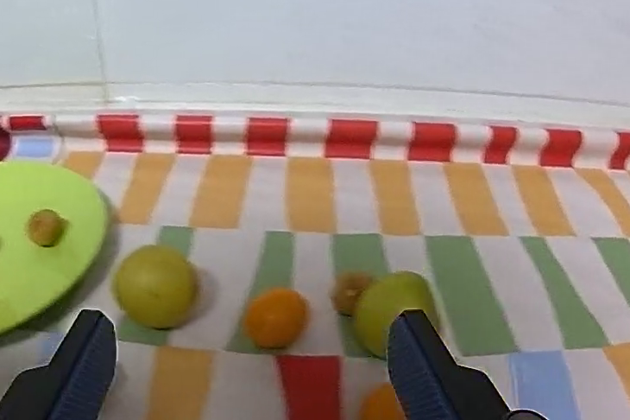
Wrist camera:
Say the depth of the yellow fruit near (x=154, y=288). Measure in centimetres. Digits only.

28.7

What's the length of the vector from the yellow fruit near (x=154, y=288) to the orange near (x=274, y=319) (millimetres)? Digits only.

68

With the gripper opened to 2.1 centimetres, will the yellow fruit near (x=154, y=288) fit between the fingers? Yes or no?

No.

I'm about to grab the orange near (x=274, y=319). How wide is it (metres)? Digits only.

0.037

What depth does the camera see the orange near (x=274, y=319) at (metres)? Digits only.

0.284

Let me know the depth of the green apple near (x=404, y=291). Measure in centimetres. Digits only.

26.8

